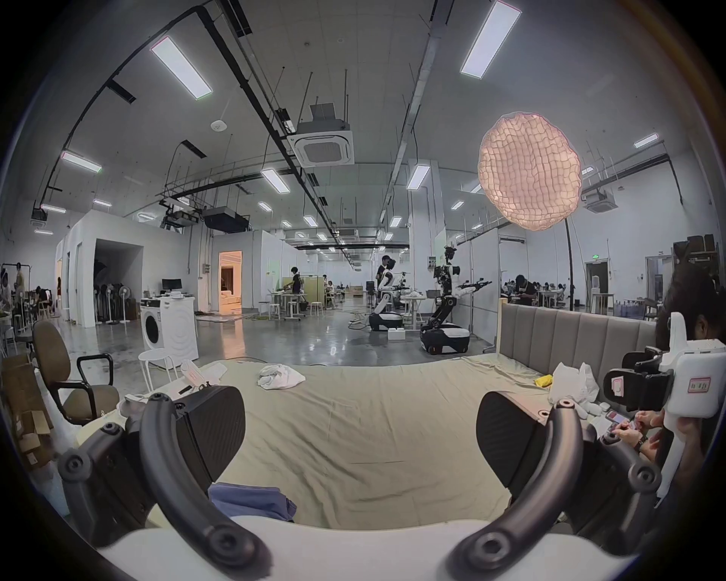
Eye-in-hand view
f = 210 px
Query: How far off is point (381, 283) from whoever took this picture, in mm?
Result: About 4528 mm from the camera.
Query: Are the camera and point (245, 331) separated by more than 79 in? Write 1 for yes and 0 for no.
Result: 1
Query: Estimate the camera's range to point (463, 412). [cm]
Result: I'd say 67.1 cm.
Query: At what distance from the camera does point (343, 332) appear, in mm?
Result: It's about 4478 mm away.
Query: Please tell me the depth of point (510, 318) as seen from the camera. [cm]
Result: Somewhere near 114.9 cm.
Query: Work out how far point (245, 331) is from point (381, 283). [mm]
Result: They're about 3225 mm apart.
